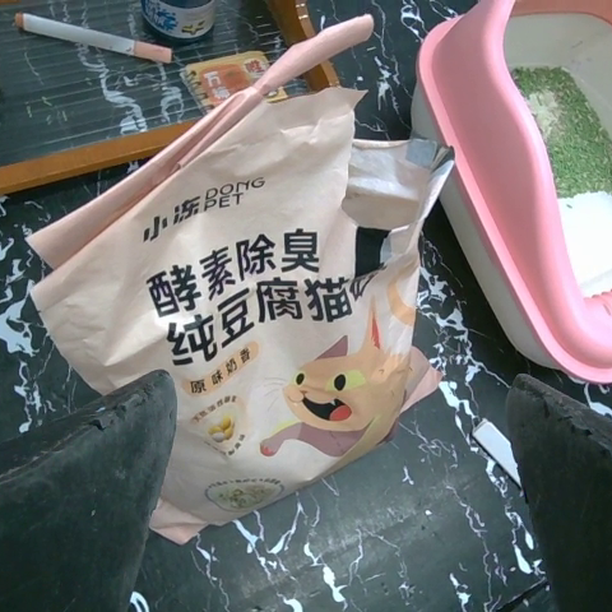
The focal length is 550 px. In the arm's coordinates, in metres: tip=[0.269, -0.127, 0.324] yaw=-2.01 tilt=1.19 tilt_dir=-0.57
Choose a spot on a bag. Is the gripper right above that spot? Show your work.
Bag: at (264, 293)
Going straight down, the gripper lands at: (244, 429)
Error right in the picture ≈ 0.004 m
Error up in the picture ≈ 0.072 m
Picture right, in the arm's axes = (cos(yaw), sin(yaw)) = (cos(-2.01), sin(-2.01)) = (-0.425, -0.905)
Picture up, in the arm's axes = (-sin(yaw), cos(yaw)) = (0.905, -0.425)
Move = error right × picture right + error up × picture up = 0.004 × (-0.425, -0.905) + 0.072 × (0.905, -0.425) = (0.063, -0.034) m
Goal = tip + move = (0.269, -0.127) + (0.063, -0.034) = (0.332, -0.161) m
Distance to move = √(0.063² + (-0.034)²) = 0.072 m
Lined up (within 0.02 m)? 0.072 ≥ 0.02, so no
